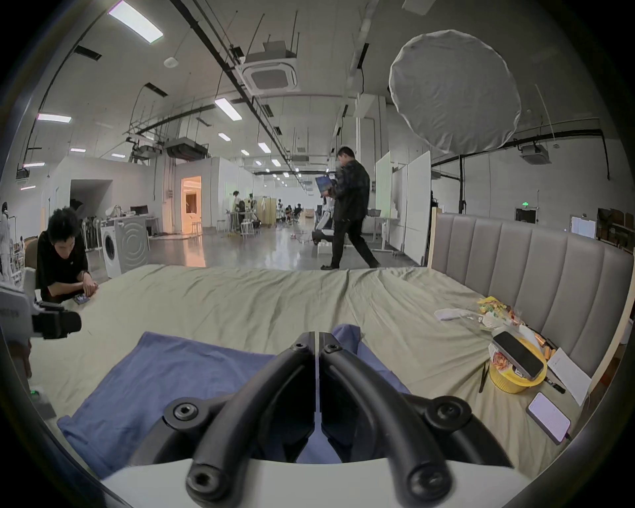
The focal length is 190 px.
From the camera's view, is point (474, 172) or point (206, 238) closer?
point (206, 238)

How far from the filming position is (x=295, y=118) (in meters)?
5.928

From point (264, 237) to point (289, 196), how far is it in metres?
2.569

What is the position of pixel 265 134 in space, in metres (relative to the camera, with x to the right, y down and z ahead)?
(-2.025, -4.627, 6.104)

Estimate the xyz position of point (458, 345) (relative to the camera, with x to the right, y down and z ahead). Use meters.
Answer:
(0.380, 0.246, 0.373)

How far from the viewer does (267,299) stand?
0.666 meters

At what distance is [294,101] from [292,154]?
241.2 cm

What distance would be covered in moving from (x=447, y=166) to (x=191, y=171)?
11223mm

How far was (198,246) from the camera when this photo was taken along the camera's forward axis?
4.267 meters

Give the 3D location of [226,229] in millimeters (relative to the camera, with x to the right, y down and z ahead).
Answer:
(-3367, -926, 6401)

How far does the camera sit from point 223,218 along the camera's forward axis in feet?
21.016

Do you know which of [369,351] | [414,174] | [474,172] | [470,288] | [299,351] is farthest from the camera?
[474,172]

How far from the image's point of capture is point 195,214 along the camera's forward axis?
20.746ft

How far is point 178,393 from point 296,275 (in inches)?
29.66

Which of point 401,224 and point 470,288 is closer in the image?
point 470,288

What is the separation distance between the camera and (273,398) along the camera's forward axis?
5.5cm

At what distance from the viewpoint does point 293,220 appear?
23.143ft

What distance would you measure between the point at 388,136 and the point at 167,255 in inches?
308.70

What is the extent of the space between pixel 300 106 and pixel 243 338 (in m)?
7.414

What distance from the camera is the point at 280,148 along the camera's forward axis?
273.91 inches

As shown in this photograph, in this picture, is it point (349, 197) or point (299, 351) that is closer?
point (299, 351)

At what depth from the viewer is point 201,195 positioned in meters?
6.079

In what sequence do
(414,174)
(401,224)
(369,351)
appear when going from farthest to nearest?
(401,224)
(414,174)
(369,351)
